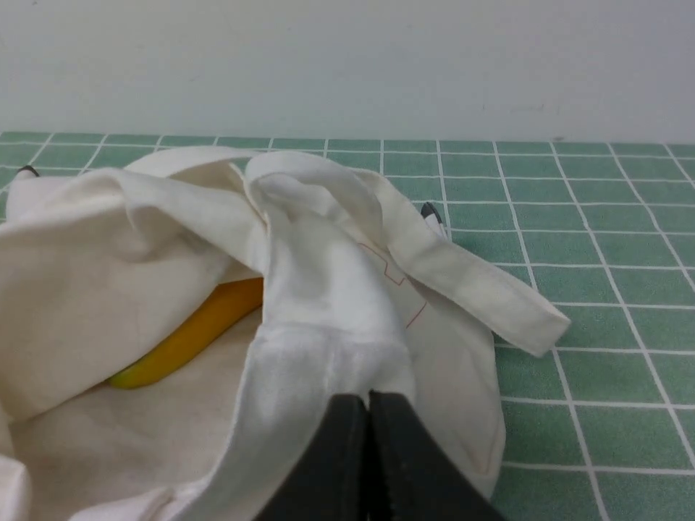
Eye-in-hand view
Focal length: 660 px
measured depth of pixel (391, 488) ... 8.4 centimetres
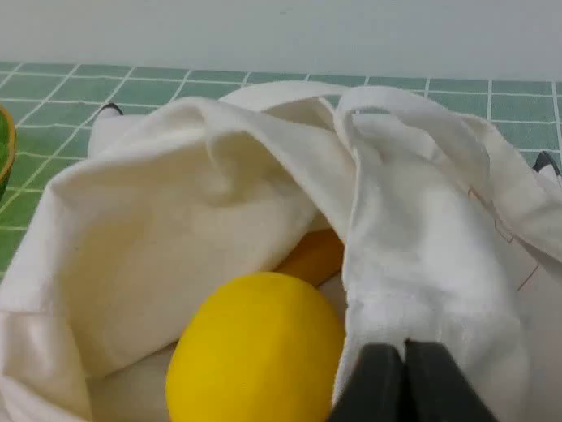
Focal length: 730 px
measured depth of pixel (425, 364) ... 10.3 centimetres
